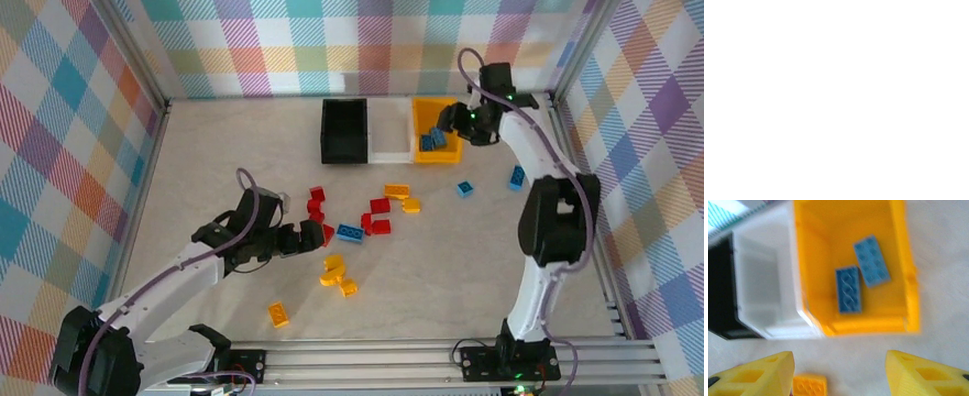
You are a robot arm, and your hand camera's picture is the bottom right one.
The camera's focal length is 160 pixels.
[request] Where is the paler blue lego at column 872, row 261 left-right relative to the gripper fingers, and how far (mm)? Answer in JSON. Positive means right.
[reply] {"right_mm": 44}
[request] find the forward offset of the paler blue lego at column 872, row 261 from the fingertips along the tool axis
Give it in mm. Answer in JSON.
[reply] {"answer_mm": 142}
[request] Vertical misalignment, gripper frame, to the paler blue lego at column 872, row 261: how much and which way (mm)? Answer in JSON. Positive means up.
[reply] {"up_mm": 23}
